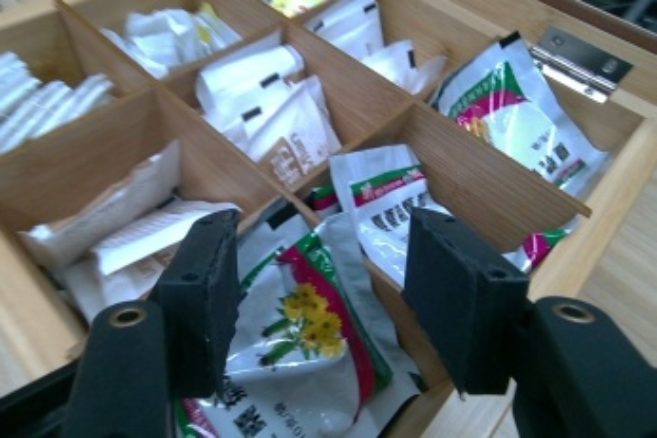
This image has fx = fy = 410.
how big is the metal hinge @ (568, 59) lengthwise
3.7 cm
